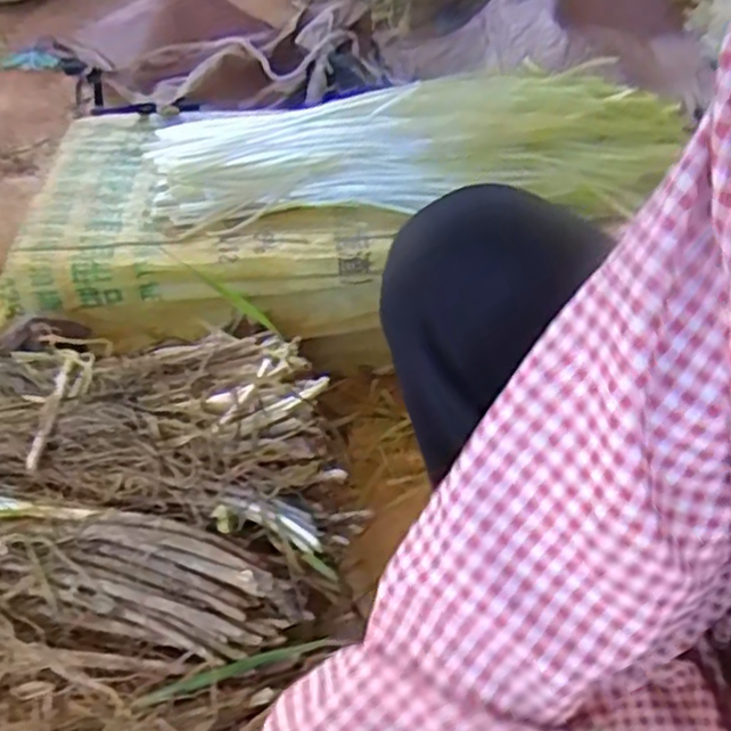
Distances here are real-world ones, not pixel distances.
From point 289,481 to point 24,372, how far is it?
0.848ft

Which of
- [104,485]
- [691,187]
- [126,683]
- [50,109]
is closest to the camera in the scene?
[691,187]

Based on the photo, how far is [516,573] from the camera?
317mm

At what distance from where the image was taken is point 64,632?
470 mm

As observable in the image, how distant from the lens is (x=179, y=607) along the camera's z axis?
48.7cm

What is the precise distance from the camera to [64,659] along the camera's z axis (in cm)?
46.4

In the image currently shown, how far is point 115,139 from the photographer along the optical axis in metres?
0.92

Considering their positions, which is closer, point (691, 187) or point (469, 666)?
point (691, 187)

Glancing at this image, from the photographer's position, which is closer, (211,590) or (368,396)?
(211,590)

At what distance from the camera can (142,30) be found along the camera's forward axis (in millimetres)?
1253

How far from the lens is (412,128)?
0.80m

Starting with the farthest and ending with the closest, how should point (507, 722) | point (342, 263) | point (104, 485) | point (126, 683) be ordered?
point (342, 263), point (104, 485), point (126, 683), point (507, 722)

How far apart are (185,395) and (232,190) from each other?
0.28 m

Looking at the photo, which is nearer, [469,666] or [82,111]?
[469,666]

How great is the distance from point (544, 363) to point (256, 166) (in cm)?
55.8

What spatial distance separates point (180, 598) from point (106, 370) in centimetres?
22.6

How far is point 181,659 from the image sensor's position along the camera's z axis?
0.48 meters

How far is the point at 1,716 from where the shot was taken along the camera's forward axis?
0.44 meters

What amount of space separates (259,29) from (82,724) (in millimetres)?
1158

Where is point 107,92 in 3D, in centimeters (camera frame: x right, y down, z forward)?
(-39.3, -41.5, 118.5)

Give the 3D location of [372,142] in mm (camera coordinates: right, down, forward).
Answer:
(8, -231, 806)

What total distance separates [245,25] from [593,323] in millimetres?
1182

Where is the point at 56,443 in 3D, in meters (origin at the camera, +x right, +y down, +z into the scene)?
(-0.209, 0.053, 0.527)
